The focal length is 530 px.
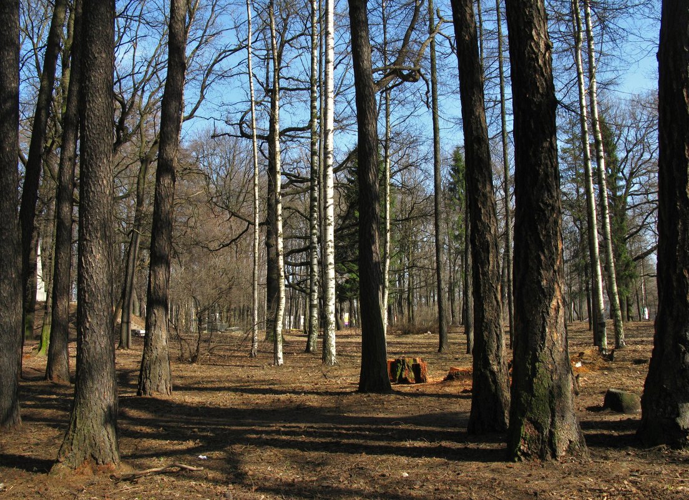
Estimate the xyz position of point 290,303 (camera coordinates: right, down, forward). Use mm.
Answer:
(-5073, 5044, 50156)

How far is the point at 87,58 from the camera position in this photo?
5.62m

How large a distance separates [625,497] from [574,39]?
36.6 ft

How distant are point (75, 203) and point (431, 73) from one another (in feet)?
46.6

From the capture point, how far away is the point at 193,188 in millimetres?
23438

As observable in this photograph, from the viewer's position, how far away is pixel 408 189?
1989 centimetres

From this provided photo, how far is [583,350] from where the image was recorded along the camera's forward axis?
15.2m

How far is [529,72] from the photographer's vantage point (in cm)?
518

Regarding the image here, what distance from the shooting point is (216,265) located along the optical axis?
31.6 m

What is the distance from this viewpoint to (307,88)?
16.6 m

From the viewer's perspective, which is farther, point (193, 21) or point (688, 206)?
point (193, 21)

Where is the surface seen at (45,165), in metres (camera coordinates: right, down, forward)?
(-9.61, -2.73, 17.17)

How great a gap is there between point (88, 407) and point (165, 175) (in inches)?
234

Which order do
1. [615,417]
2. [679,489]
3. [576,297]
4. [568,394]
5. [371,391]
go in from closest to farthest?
1. [679,489]
2. [568,394]
3. [615,417]
4. [371,391]
5. [576,297]

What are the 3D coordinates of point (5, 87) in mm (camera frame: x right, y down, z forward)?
(-4607, -2208, 7262)

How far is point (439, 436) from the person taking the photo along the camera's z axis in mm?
6613

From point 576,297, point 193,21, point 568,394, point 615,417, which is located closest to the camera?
point 568,394

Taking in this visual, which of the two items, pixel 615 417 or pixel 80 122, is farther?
pixel 615 417

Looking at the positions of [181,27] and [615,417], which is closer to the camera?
[615,417]

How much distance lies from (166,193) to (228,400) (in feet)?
13.6

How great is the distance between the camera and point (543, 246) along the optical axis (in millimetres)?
5082

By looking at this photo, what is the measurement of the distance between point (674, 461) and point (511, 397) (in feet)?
4.71

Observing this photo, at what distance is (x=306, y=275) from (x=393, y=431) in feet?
58.5
